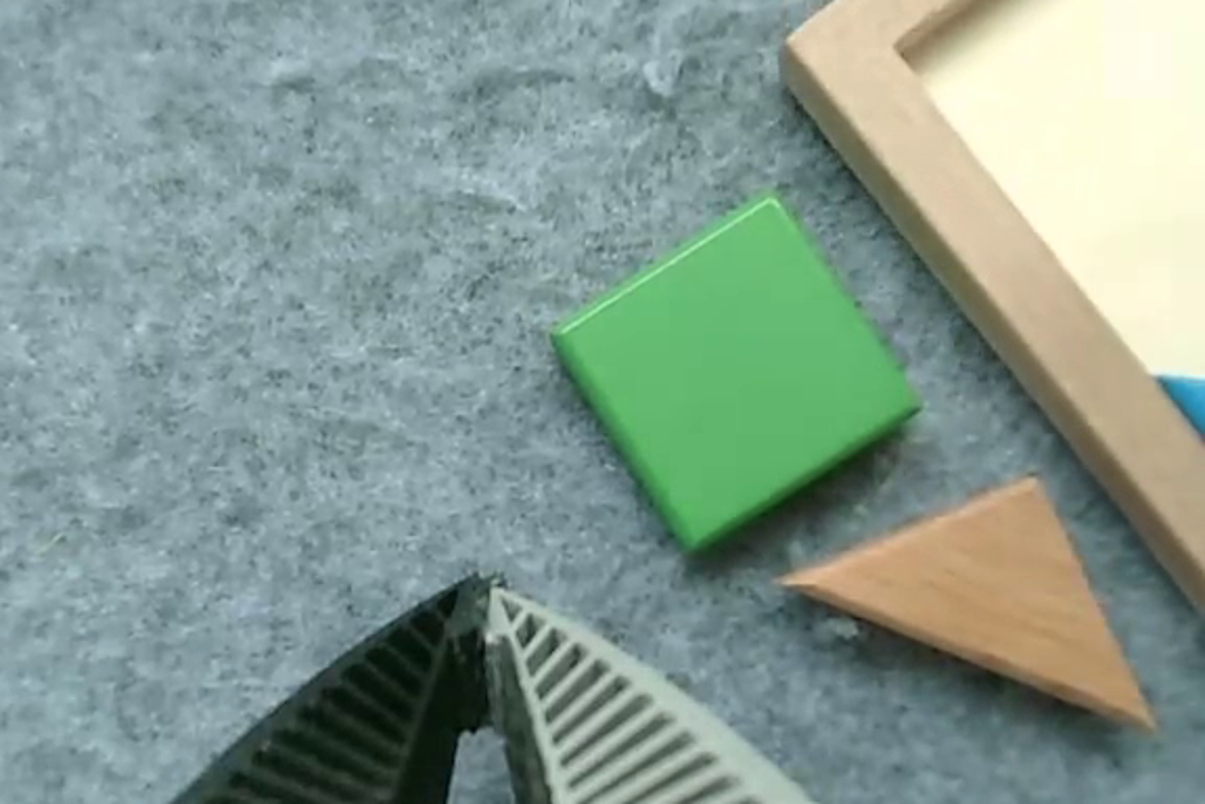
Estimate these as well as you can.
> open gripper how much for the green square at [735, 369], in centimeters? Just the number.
3.5
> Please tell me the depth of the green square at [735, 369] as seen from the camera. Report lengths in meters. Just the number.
0.122
